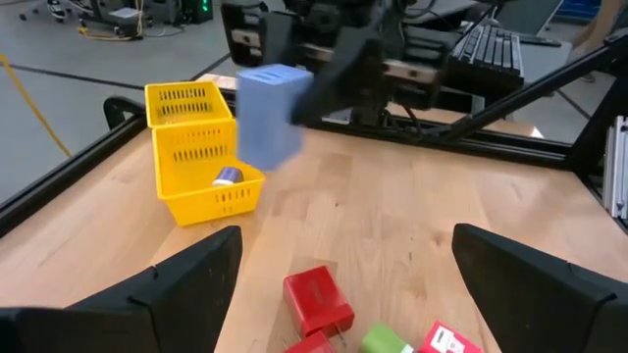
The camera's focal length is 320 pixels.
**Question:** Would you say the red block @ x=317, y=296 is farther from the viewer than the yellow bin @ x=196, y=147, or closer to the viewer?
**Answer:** closer

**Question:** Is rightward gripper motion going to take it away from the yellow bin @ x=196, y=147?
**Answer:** yep

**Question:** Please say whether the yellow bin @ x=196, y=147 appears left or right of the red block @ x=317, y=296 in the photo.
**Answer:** left

